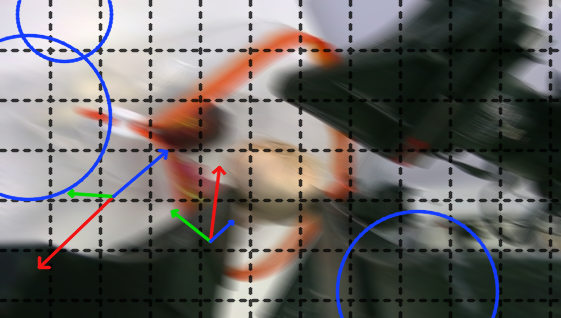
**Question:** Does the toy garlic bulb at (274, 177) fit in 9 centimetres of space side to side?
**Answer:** yes

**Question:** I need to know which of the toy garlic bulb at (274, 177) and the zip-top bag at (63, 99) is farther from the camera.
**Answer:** zip-top bag

